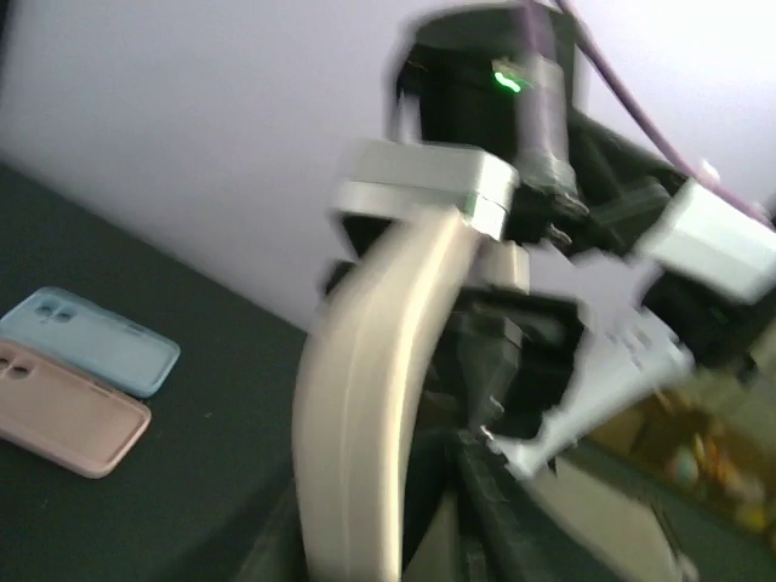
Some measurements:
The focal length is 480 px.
### How much do the fingers need to go left or right to get in line with the phone @ [81, 424]?
[1] left: 0.270 m
[2] right: 0.270 m
[1]

